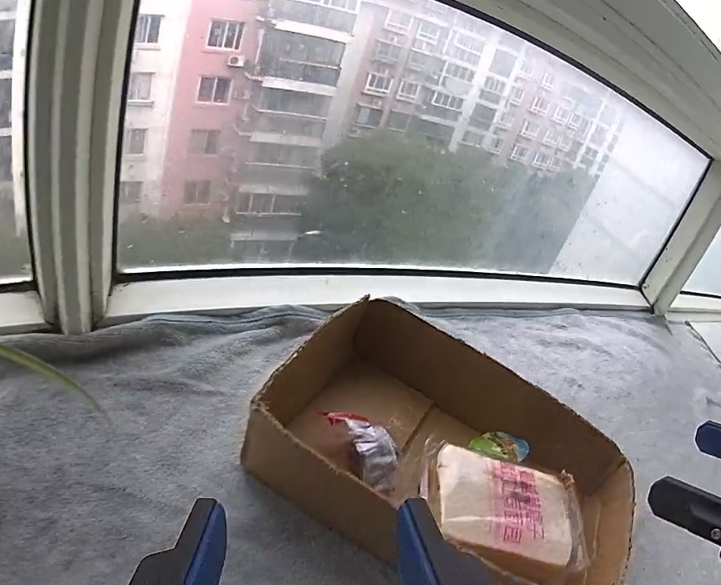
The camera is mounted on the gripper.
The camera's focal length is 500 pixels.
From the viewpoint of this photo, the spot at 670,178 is 65.2 cm away.
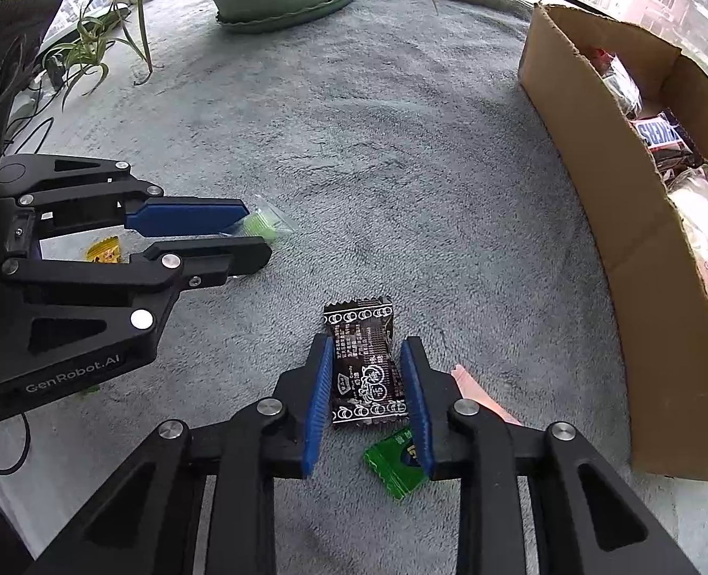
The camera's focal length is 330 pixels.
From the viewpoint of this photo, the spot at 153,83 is 22.1 cm away.
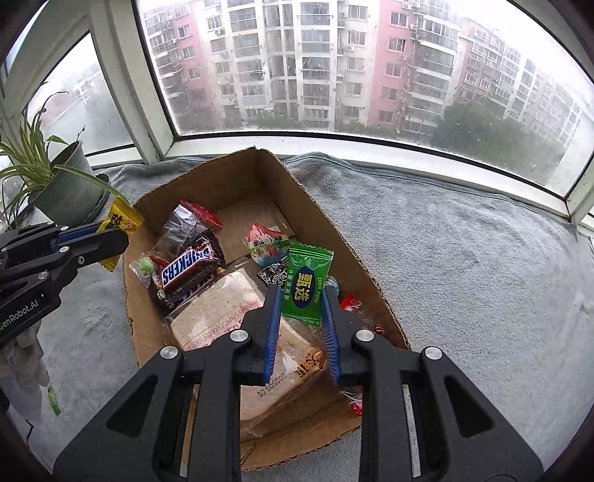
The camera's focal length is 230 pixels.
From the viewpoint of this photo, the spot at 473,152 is 26.5 cm away.
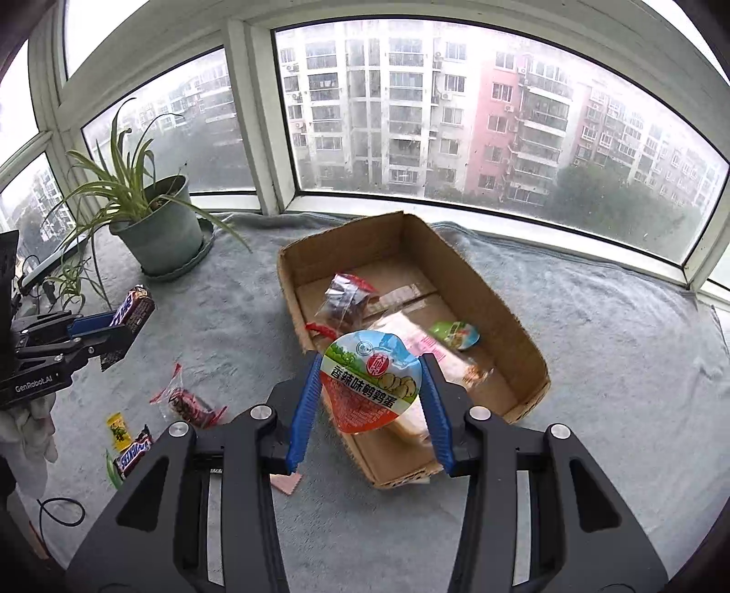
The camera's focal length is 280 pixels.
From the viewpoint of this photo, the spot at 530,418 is 21.9 cm away.
